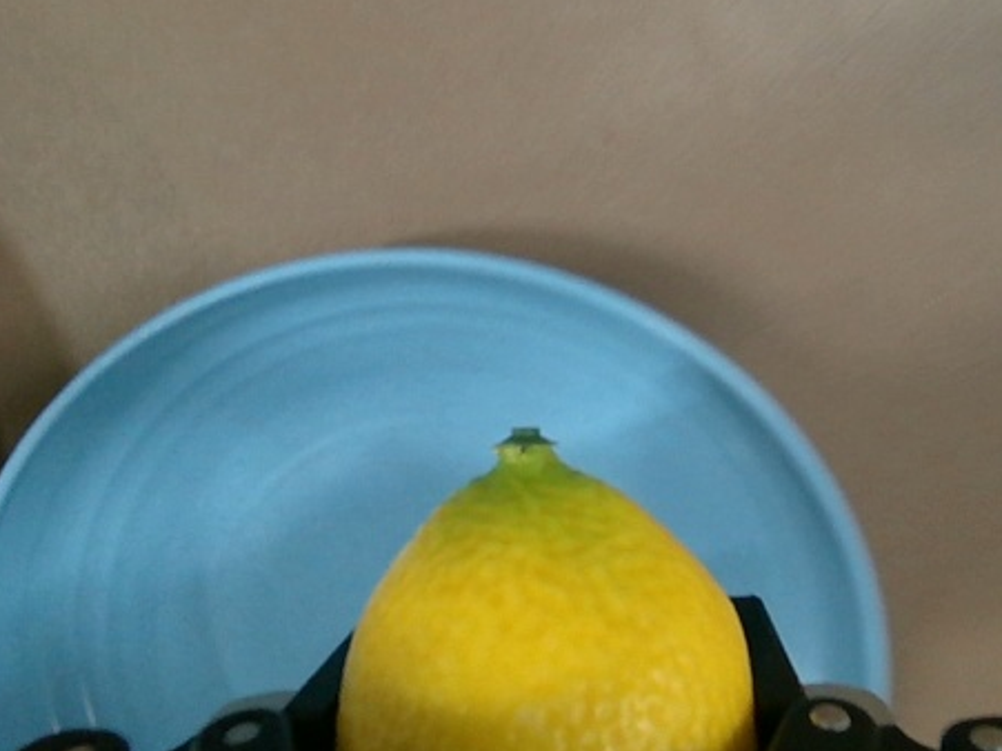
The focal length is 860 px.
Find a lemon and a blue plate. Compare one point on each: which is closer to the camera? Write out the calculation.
Lemon: pixel (547, 683), depth: about 10.2 cm
Blue plate: pixel (192, 527), depth: about 19.1 cm
Comparison: 10.2 < 19.1
Closer to the camera: lemon
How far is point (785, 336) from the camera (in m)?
0.198
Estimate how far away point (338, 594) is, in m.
0.196
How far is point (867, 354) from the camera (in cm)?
19.9
